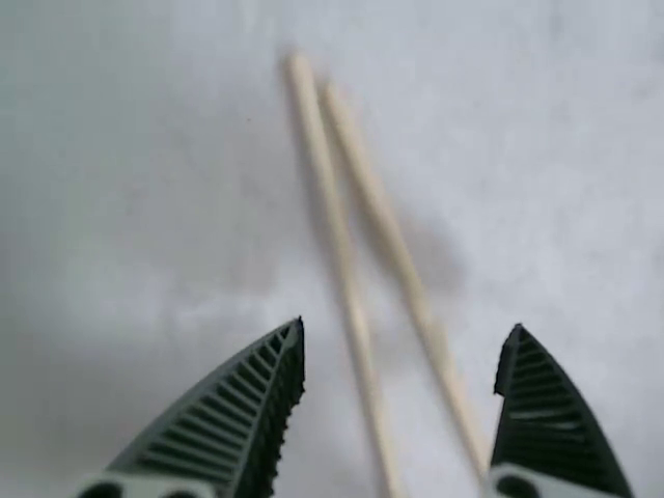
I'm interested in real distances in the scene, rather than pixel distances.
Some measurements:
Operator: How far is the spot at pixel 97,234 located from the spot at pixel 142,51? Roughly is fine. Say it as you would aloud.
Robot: Six centimetres
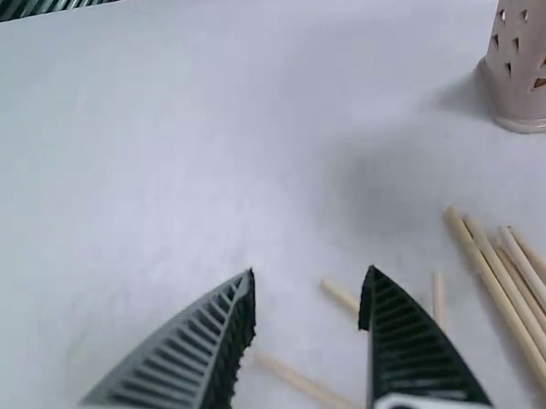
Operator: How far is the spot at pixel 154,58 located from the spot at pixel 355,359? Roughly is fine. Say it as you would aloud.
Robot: Twenty-six centimetres
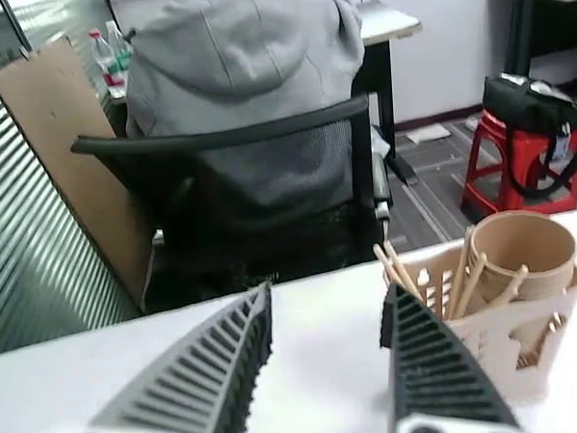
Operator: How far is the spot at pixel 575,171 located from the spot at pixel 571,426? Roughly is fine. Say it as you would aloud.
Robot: One hundred forty centimetres
